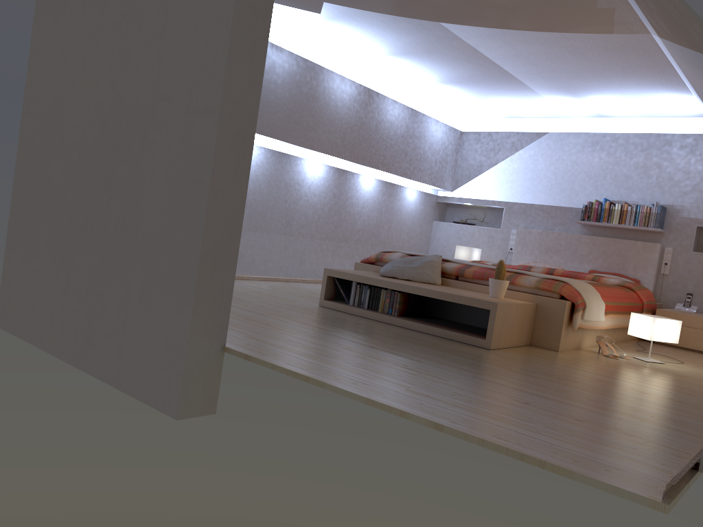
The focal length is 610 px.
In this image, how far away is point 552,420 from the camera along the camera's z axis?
2.36 m

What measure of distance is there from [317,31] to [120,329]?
361 centimetres

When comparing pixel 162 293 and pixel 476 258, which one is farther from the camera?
pixel 476 258

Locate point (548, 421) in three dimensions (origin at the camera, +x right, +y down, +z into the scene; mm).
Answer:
(757, 607, 2335)

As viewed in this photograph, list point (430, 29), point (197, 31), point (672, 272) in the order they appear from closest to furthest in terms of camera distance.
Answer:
point (197, 31), point (430, 29), point (672, 272)

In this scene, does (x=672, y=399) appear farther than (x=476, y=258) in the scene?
No

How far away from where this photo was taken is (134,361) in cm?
292

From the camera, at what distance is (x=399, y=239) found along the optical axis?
7.91 m

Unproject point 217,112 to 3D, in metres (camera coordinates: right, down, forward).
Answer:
(-0.58, -0.65, 2.63)

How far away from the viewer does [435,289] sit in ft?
13.8

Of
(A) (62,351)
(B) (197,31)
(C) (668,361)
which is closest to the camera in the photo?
(B) (197,31)

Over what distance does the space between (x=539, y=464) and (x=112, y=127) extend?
2.60 meters

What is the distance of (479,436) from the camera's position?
6.60 feet

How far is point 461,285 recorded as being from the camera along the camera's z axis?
187 inches

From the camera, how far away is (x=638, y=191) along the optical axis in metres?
6.82

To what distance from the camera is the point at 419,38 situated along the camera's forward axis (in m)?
5.34

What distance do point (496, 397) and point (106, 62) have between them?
8.59ft

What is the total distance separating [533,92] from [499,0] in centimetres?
237

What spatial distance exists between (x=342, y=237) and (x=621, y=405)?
14.8 feet

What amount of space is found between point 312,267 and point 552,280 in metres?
2.93

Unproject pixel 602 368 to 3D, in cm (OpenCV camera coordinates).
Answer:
(157, 66, 381)

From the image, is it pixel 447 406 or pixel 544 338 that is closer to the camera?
pixel 447 406

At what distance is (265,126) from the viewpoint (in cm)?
559
